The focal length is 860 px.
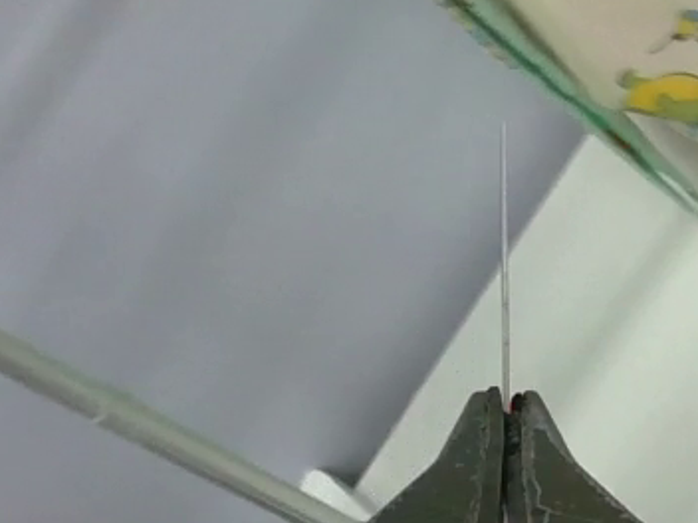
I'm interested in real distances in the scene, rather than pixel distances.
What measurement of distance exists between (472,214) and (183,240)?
0.253m

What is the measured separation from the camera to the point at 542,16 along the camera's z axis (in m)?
0.370

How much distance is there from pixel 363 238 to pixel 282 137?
113 mm

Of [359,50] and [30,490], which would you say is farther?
[30,490]

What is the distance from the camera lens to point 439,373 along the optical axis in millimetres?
781

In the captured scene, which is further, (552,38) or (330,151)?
(330,151)

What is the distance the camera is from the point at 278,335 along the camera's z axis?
793 mm

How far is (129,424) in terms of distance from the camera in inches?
23.08

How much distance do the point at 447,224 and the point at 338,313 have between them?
129mm

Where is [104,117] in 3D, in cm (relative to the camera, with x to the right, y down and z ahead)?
(-18.3, -11.0, 71.7)

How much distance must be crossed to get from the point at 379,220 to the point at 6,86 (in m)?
0.302

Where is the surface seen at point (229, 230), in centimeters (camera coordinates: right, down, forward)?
(-9.6, -2.5, 75.9)

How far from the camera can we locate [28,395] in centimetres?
76.9

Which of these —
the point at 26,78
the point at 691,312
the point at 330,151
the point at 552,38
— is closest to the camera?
the point at 552,38

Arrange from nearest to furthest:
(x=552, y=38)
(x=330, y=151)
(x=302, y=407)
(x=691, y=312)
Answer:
1. (x=552, y=38)
2. (x=691, y=312)
3. (x=330, y=151)
4. (x=302, y=407)

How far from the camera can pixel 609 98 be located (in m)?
0.389

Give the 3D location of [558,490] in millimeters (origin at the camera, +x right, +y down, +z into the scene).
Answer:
(24, 26, 93)

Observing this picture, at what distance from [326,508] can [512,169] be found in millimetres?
349

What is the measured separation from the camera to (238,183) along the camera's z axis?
0.749 meters

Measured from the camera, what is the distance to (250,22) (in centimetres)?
71.5

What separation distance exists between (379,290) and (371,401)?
111 mm

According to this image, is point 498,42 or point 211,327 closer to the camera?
point 498,42

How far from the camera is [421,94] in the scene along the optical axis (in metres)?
0.754
